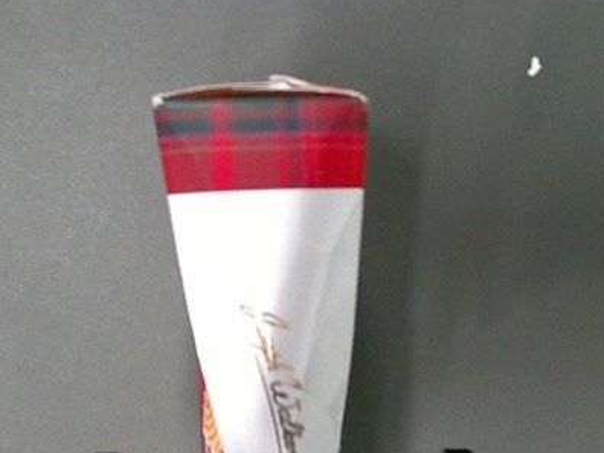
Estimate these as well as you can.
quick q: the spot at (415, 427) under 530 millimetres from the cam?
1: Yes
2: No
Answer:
1: Yes
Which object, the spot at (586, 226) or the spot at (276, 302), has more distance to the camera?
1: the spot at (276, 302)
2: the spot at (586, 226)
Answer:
2: the spot at (586, 226)
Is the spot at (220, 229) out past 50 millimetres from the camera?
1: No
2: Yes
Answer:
2: Yes
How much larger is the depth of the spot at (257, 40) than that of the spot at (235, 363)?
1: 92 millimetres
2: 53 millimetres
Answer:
1: 92 millimetres
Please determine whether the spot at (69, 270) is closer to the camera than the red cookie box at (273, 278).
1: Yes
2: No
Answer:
2: No
